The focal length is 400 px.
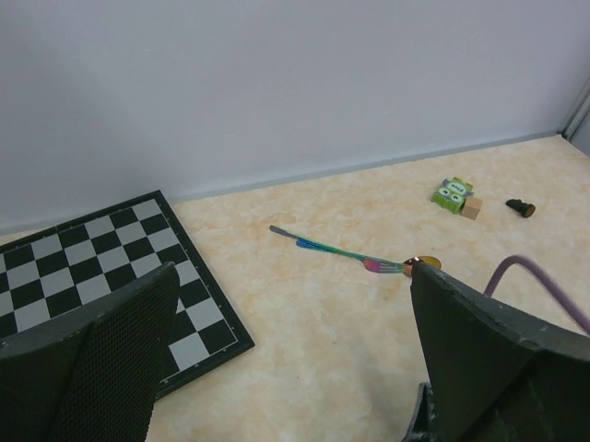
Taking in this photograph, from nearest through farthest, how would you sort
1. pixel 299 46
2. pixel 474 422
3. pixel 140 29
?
pixel 474 422
pixel 140 29
pixel 299 46

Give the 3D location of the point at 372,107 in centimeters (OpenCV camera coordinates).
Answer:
(13.3, -19.4, 67.9)

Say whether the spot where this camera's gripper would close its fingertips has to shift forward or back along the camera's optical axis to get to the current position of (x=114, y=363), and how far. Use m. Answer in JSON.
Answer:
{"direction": "back", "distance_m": 0.054}

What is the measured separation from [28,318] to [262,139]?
0.409 metres

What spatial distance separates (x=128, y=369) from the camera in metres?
0.104

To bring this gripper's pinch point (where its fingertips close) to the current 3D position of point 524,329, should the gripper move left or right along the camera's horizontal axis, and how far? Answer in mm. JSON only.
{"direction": "right", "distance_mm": 49}

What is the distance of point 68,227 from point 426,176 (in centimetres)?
59.9

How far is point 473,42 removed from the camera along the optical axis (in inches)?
25.71

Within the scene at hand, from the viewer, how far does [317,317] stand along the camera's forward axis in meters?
0.518

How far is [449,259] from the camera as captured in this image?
0.596 metres

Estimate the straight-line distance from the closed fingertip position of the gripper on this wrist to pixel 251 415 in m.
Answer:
0.344

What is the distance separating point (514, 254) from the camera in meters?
0.609

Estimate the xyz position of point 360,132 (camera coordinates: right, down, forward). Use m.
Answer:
(0.117, -0.158, 0.706)

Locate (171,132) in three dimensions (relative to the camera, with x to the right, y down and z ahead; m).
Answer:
(-0.185, -0.133, 0.594)

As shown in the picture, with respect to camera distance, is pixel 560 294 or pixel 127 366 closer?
pixel 127 366

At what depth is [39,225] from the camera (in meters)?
0.621

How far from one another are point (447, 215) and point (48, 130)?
2.008 ft

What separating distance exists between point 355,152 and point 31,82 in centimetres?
50.6

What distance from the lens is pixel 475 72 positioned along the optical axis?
0.696 meters

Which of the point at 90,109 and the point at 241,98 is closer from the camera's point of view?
the point at 90,109

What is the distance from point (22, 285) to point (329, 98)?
51.1 cm

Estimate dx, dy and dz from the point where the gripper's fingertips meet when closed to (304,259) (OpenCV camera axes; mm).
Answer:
(14, 37, 435)

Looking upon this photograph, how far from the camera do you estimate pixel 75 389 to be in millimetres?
79

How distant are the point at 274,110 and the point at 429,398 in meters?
0.465

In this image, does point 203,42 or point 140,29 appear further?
point 203,42

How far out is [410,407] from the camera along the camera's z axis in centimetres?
44.4

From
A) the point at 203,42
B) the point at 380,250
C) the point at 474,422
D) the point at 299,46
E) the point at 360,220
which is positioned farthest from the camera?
the point at 360,220
